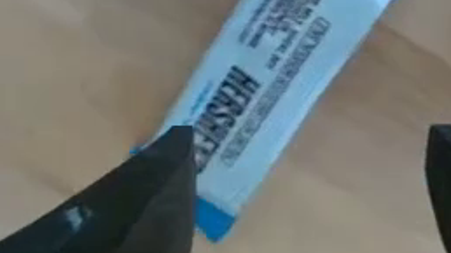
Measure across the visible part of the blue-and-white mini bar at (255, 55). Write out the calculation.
Real size: about 2.9 cm
Opposite edges: (222, 30), (317, 100)
Size in pixels = sqrt((317 - 222)^2 + (100 - 30)^2) = 118 px
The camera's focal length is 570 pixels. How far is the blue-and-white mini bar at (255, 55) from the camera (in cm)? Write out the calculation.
Depth = focal length * real size / size in pixels = 570 * 2.9 / 118 = 14.0 cm
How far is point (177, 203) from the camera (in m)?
0.086
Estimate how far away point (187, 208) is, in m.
0.094
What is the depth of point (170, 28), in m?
0.150
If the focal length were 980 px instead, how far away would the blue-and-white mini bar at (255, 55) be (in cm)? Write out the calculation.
Depth = focal length * real size / size in pixels = 980 * 2.9 / 118 = 24.1 cm
